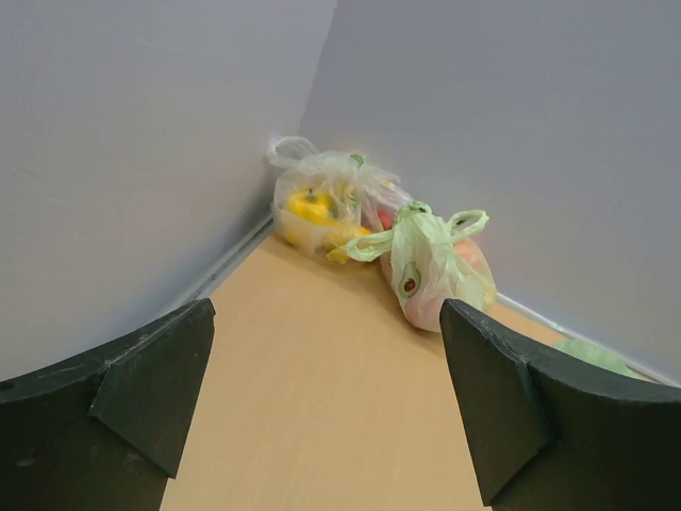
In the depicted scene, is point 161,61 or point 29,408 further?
point 161,61

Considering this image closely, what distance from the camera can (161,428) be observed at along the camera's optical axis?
0.108 m

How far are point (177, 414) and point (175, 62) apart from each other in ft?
1.154

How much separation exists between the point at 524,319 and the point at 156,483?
809 mm

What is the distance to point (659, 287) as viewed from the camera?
0.739 m

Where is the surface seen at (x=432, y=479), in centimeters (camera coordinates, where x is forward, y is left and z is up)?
(47.4, -10.2, -25.0)

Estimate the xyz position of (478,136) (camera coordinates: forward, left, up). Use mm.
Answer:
(701, -228, 211)

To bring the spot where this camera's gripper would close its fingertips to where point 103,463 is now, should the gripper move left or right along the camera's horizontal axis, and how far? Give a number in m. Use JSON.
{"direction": "left", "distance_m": 0.042}

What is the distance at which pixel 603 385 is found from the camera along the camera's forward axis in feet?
0.232

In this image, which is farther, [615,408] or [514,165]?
[514,165]

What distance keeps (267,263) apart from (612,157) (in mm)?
573

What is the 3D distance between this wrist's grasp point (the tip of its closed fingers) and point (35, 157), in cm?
26.1

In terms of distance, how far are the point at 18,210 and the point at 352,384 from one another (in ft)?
1.301

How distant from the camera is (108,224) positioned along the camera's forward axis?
389 mm

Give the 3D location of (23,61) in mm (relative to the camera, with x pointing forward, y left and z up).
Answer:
(246, 191, 120)

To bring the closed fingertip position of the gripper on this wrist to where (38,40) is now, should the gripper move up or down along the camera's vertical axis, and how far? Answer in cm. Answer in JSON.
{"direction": "up", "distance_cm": 14.9}

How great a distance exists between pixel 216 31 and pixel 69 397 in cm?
42.3

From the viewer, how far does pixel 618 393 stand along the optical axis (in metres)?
0.065

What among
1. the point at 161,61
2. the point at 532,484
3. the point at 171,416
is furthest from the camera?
the point at 161,61

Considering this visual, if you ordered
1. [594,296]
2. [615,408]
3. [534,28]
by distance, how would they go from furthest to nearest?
[594,296], [534,28], [615,408]

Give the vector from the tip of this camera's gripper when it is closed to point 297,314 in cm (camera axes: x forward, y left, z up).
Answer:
(44.8, 6.0, -6.0)

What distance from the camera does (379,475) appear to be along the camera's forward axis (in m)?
0.457

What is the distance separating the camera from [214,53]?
0.418 m

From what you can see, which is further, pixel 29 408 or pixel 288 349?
pixel 288 349

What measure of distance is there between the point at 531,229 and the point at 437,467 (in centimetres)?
46.4

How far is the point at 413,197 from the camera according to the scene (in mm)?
793

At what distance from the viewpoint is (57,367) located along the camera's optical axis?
8.8 cm
